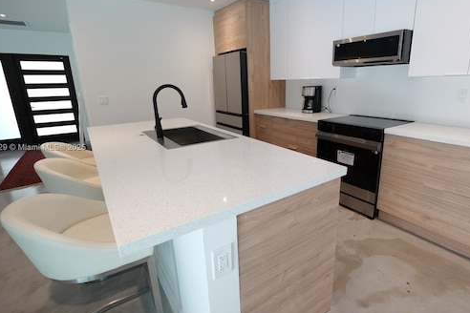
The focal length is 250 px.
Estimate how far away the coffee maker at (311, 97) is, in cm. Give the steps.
Edges: (311, 85), (311, 112)
Actual size ≈ 35.8 cm
Size in pixels = 112 − 85 = 27 px
Distance = focal length × actual size ÷ size in pixels = 250 × 35.8 ÷ 27 = 331.5 cm
